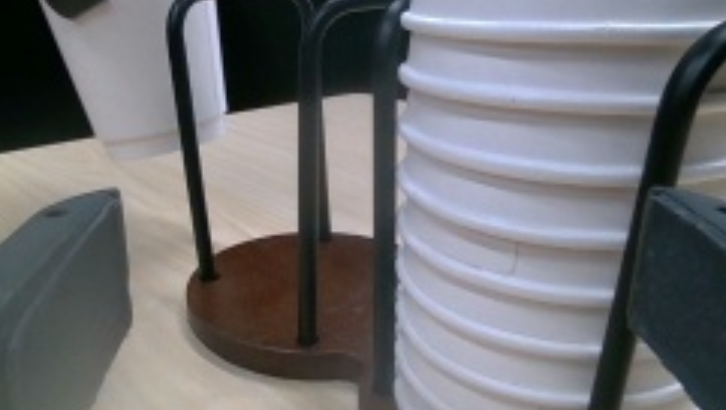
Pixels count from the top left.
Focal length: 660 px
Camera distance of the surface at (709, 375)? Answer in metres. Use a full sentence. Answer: In this image, the depth of the surface at (709, 375) is roughly 0.085 meters.
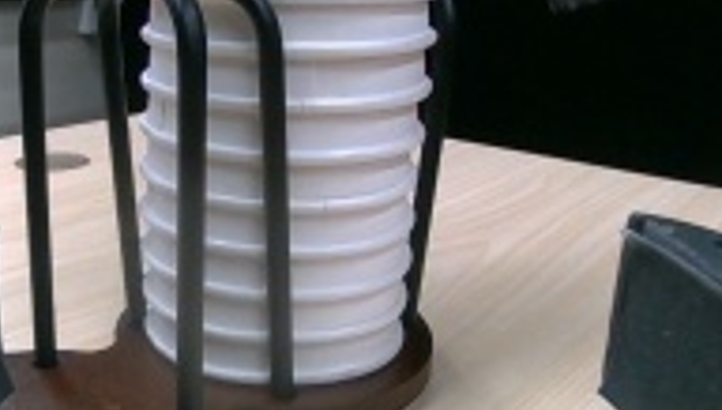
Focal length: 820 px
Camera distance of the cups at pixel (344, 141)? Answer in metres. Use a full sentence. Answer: In this image, the depth of the cups at pixel (344, 141) is roughly 0.222 meters.
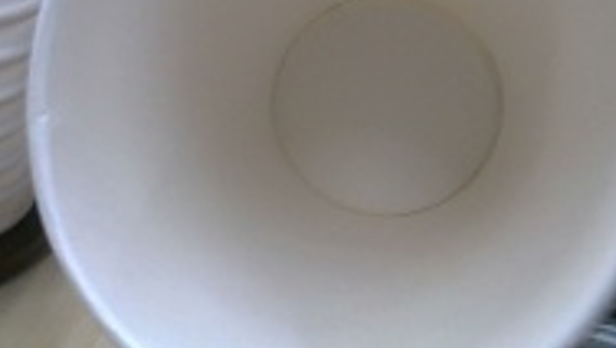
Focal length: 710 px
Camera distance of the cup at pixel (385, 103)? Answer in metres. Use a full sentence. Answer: In this image, the depth of the cup at pixel (385, 103) is roughly 0.166 meters.
